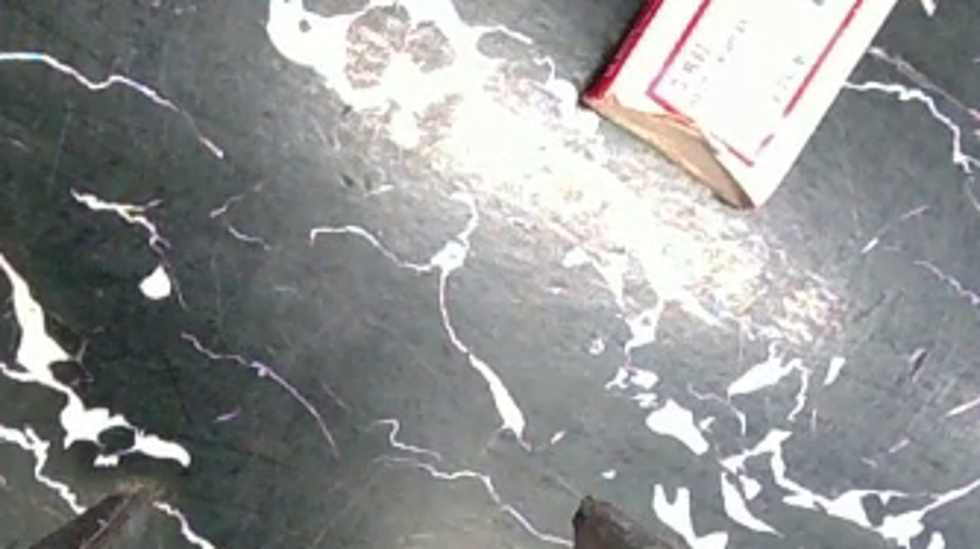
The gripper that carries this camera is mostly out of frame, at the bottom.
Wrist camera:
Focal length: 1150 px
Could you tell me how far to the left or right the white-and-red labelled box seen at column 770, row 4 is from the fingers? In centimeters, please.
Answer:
7.6 cm to the right.
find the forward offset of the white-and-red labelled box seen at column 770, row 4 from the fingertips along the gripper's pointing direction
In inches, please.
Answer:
Approximately 4.4 in.
